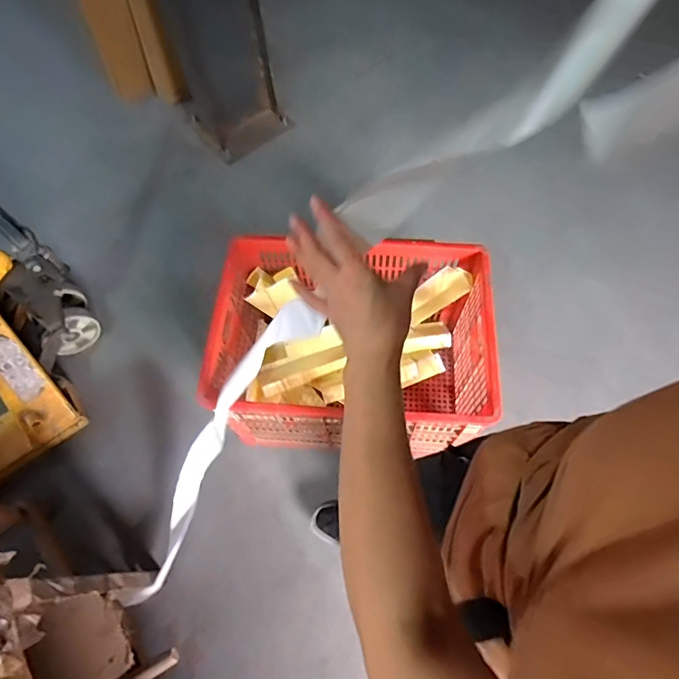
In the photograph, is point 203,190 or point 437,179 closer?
point 203,190

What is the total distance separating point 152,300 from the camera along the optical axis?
158.0 centimetres

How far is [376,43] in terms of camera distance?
2070mm

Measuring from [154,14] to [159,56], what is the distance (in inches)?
6.46

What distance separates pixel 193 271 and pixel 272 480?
0.817 metres

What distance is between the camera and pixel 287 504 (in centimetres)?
130.8

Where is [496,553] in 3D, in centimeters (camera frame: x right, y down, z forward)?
(14.1, 19.3, 41.0)

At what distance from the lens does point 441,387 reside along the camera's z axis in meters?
1.411

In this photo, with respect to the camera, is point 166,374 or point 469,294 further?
point 166,374

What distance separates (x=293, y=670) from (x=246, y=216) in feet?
4.775

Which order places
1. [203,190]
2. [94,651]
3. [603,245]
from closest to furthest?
[94,651] → [603,245] → [203,190]

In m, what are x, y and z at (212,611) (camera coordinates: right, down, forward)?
(-0.331, 0.710, 1.189)

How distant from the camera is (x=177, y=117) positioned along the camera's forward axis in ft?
5.845

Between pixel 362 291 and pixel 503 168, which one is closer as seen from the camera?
pixel 362 291

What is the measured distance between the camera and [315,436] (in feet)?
3.984

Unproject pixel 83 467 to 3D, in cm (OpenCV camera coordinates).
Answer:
(-75.3, 37.5, 133.9)

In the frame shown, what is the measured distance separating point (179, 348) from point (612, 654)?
5.017 feet

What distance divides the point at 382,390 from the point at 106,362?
1.342 metres

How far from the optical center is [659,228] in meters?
1.440

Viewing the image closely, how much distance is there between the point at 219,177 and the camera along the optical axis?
1728 mm

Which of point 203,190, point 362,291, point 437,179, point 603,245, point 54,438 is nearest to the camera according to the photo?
point 362,291

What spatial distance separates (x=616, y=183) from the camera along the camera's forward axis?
1.383 meters

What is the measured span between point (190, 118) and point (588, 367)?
178.0 cm
